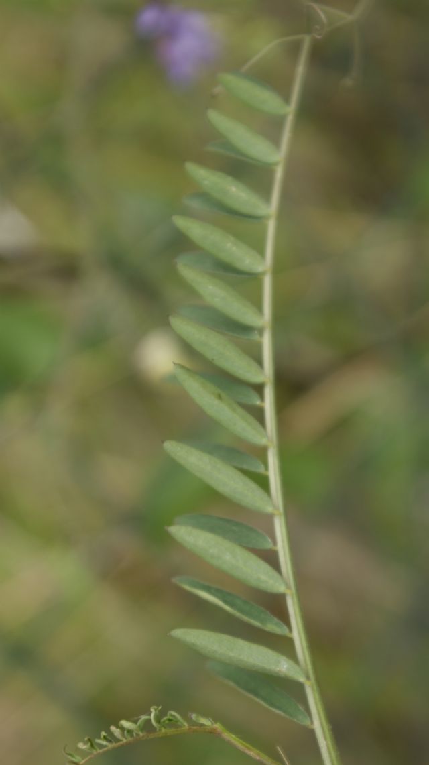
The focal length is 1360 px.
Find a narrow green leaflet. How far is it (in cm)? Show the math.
Pixel: (238, 652)
Endpoints: (169, 633), (304, 676)
Size in the image = √((304 − 169)² + (676 − 633)²) = 142 px
True size ≈ 2.2 cm
Distance from the camera = focal length × true size ÷ size in the image = 1360 × 2.2 ÷ 142 = 21.1 cm
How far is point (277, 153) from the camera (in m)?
0.251
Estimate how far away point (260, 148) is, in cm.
25.0
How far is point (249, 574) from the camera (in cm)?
22.0
